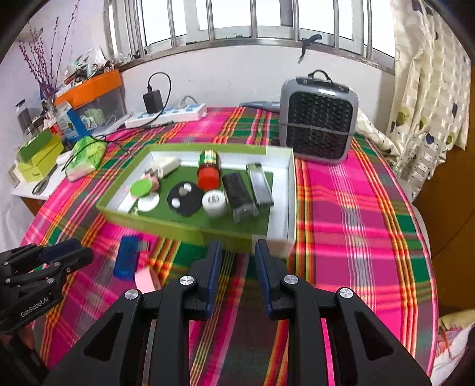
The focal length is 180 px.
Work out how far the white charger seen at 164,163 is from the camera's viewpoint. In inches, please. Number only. 9.8
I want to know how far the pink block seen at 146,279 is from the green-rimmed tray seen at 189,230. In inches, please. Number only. 2.5
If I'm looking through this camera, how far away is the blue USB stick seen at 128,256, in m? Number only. 0.162
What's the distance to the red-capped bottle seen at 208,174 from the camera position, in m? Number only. 0.220
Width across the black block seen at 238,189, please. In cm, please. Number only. 2.5
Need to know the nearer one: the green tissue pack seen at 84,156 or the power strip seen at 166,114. green tissue pack
